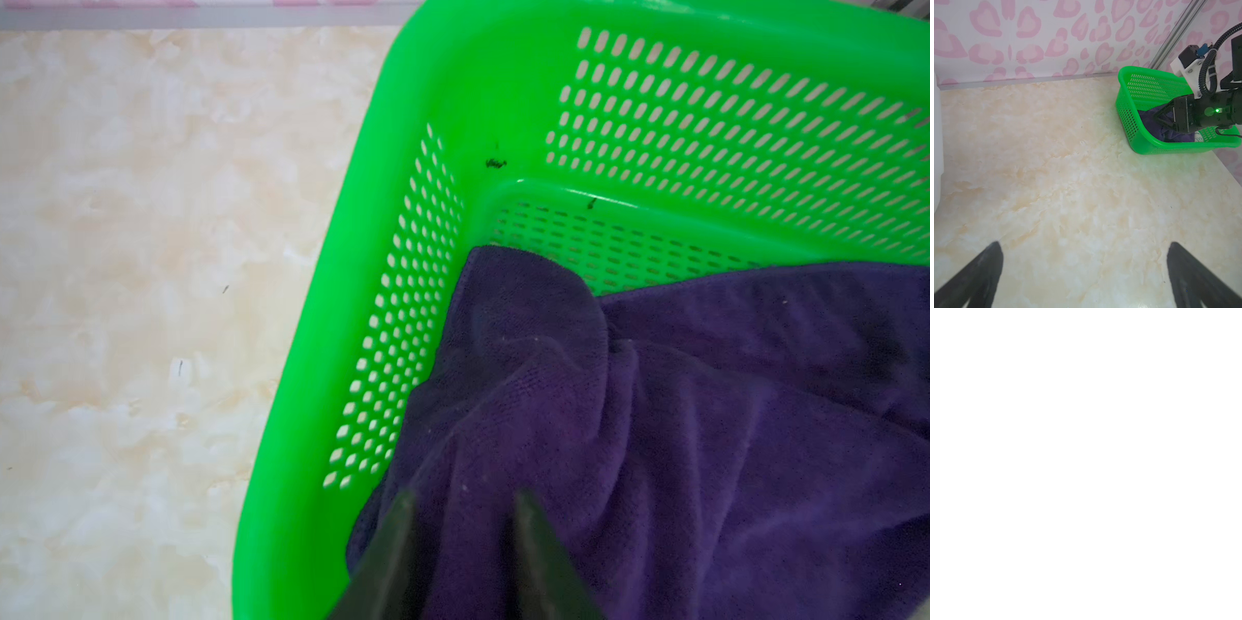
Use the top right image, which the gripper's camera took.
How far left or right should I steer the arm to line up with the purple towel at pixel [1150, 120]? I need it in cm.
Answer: 17.2 cm right
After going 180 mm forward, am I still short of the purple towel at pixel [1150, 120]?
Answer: yep
